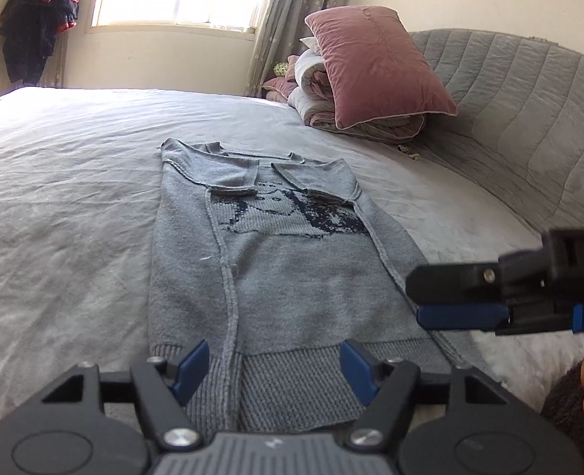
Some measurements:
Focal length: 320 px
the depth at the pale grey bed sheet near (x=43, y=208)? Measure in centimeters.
28.6 cm

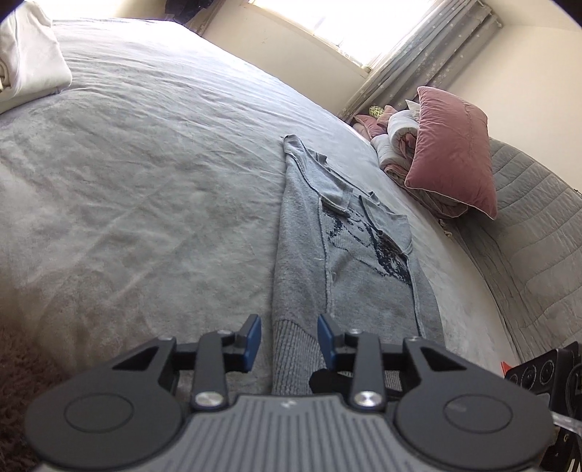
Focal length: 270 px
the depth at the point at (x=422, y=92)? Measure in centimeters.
105.7 cm

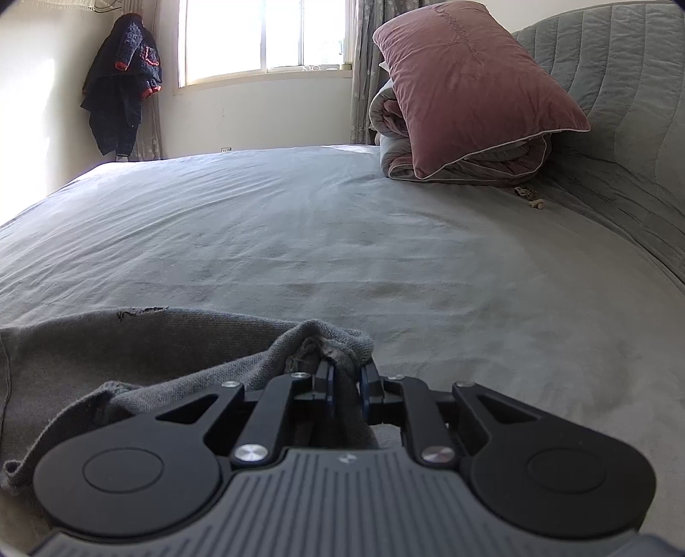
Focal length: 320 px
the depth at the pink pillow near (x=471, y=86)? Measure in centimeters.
52.1 cm

